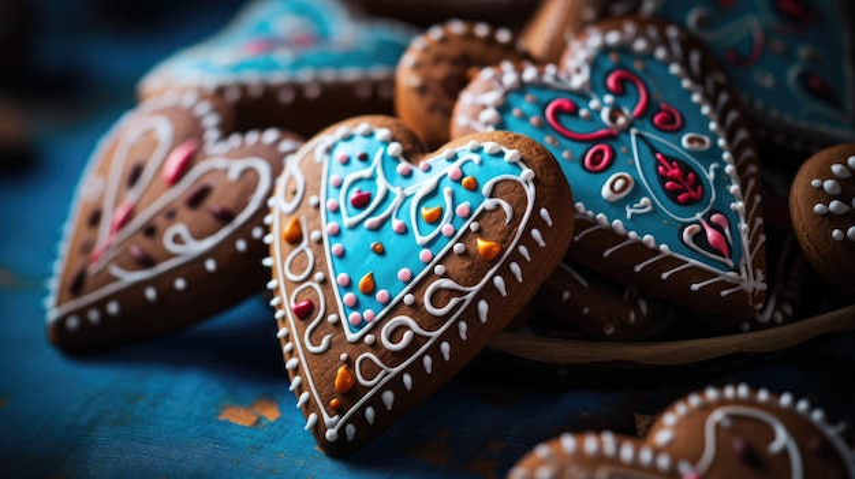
width (the gingerbread cookie at pixel (x=402, y=264)) (m)	0.09
the gingerbread cookie at pixel (x=402, y=264) distance to camera (m)	0.33
